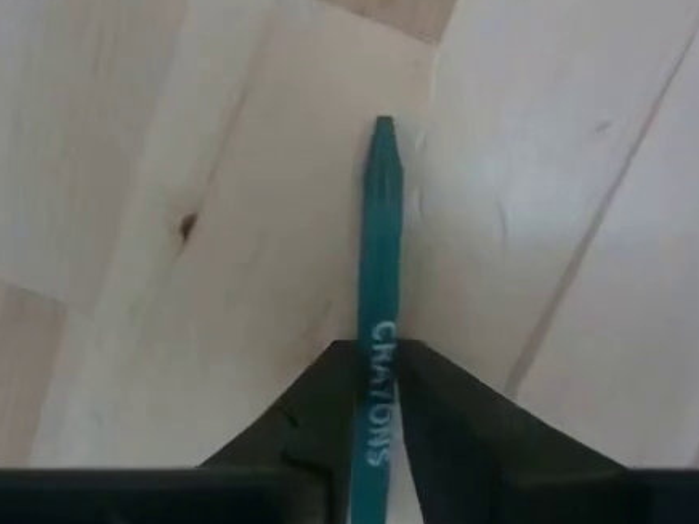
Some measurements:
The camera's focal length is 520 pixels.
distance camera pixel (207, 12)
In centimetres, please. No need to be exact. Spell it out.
nine centimetres
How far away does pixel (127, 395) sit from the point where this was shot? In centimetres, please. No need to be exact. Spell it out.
eleven centimetres
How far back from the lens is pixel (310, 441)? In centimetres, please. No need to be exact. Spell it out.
six centimetres
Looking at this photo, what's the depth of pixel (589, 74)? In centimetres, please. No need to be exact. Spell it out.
ten centimetres
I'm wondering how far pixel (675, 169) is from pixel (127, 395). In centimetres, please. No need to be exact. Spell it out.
twelve centimetres
